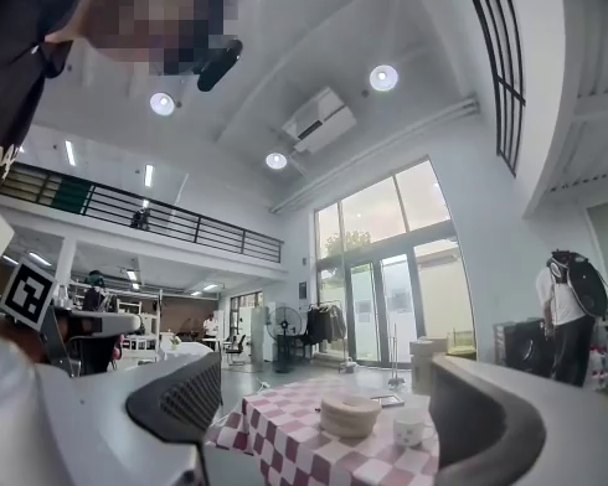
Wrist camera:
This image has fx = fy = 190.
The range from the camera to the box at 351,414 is 42 centimeters.
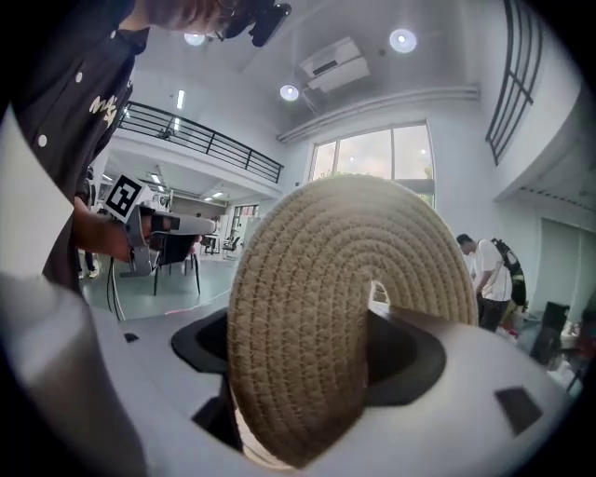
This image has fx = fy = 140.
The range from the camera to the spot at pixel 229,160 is 377 centimeters.
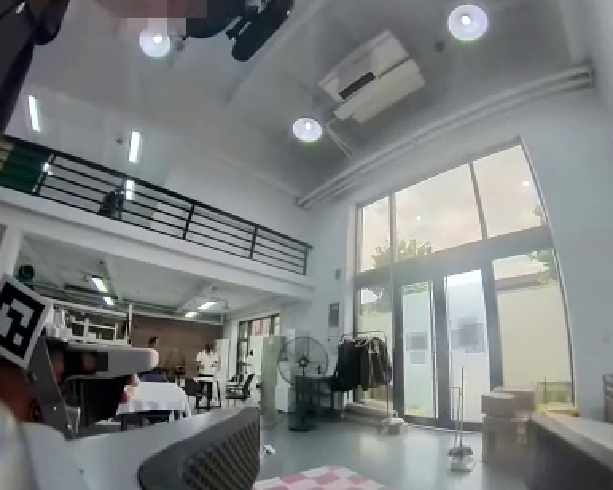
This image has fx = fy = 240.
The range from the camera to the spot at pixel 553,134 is 218 centimeters.
